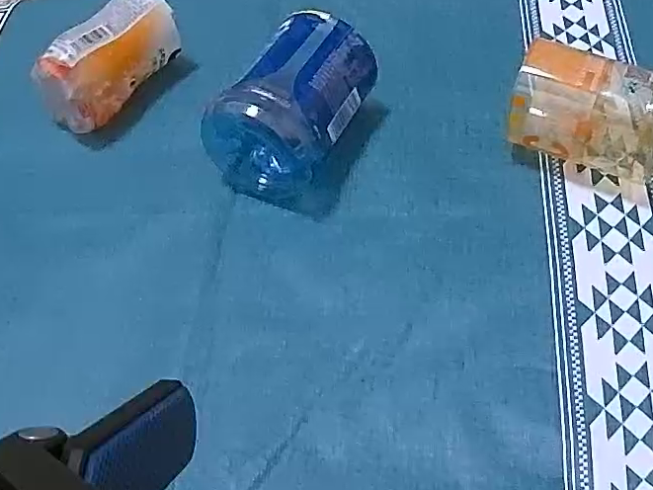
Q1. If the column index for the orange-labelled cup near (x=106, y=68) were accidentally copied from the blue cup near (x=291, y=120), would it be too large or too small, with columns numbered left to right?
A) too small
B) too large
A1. B

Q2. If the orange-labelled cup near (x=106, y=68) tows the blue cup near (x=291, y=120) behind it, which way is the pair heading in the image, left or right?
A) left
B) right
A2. A

